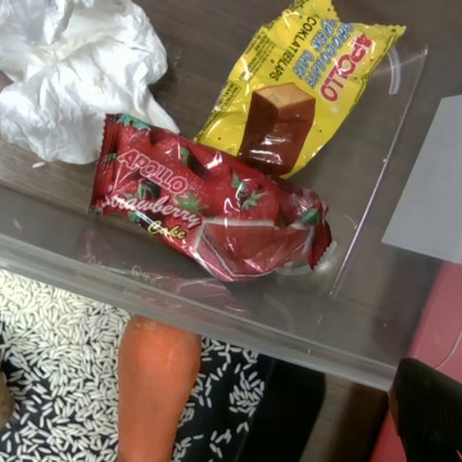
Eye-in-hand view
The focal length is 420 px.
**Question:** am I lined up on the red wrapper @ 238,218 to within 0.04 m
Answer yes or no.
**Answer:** yes

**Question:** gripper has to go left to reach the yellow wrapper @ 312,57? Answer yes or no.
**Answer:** no

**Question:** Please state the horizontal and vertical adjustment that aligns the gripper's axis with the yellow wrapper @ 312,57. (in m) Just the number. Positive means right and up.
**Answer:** 0.054, 0.061

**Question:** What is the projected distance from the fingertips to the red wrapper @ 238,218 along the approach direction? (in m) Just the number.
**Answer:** 0.099

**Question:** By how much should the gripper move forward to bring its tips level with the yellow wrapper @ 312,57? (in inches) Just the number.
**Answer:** 5.2

